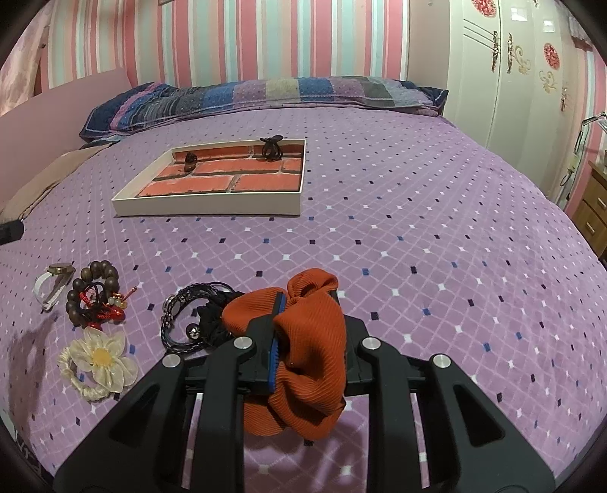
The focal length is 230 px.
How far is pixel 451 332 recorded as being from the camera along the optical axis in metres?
0.165

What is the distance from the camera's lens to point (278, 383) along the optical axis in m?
0.069

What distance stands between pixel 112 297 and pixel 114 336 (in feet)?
0.154

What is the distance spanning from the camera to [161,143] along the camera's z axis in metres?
0.678

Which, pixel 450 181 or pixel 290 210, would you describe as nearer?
pixel 290 210

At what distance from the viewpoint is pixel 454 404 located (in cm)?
4.4

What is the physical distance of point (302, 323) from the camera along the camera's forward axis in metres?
0.076

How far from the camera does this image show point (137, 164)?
0.536 m

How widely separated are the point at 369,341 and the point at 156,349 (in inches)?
7.15

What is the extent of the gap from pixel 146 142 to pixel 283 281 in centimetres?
90.9

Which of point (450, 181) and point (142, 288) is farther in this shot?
point (450, 181)

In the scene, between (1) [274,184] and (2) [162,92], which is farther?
(2) [162,92]

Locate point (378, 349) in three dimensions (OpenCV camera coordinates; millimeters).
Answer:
(26, 37, 71)

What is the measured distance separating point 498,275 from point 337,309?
25.7cm

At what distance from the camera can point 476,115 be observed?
0.957 m

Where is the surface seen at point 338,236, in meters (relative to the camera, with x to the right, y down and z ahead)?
(0.042, -0.006, 0.276)

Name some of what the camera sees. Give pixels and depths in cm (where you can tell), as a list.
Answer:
- purple bedspread (392,272): 22.6 cm
- orange scrunchie (311,349): 7.1 cm
- gold-faced watch (57,277)
- cream flower hair tie (98,356)

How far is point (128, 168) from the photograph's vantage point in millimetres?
517
